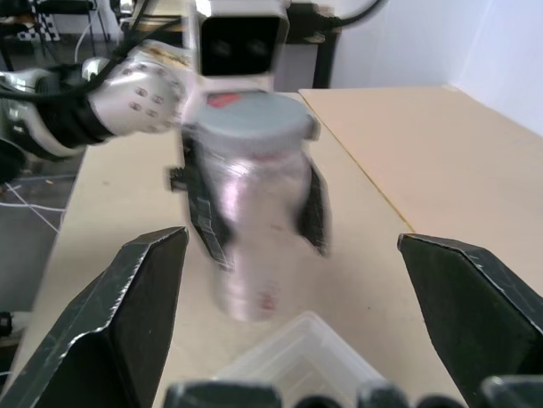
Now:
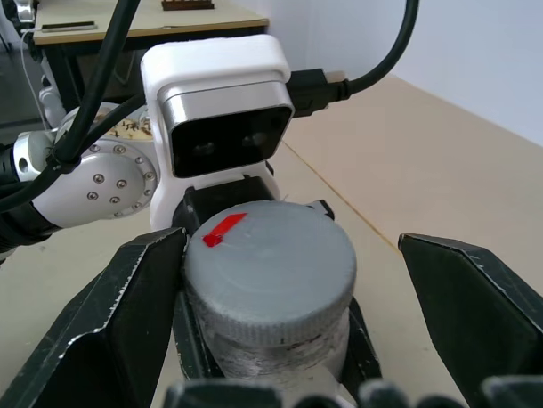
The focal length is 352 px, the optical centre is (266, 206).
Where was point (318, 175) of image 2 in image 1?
[356, 163]
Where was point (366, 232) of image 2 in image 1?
[390, 217]
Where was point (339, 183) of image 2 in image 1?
[375, 172]
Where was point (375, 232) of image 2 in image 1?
[399, 219]
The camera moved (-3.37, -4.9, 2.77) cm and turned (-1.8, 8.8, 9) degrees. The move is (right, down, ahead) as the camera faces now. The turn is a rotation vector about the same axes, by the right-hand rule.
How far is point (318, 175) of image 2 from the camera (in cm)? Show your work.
Same point in image 1: (356, 163)
Lens distortion: small
Corrected for the turn = (356, 163) rotated by (1.8, -8.8, -9) degrees = (292, 144)
Shift in y = 144 - 175 = -31 px
Pixels from centre = 144 - 206 = -62 px
Depth = (focal length * move down - pixels from centre * move ahead) / shift = (352 * (-4.9) - (-62) * 2.77) / (-31) = (-1724.8 - (-171.74)) / (-31) = -1553.06 / (-31) = 50.1 cm
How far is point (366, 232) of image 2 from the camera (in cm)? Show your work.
Same point in image 1: (390, 217)
Lens distortion: small
Corrected for the turn = (390, 217) rotated by (1.8, -8.8, -9) degrees = (331, 191)
Shift in y = 191 - 232 = -41 px
Pixels from centre = 191 - 206 = -15 px
Depth = (focal length * move down - pixels from centre * move ahead) / shift = (352 * (-4.9) - (-15) * 2.77) / (-41) = (-1724.8 - (-41.55)) / (-41) = -1683.25 / (-41) = 41.1 cm
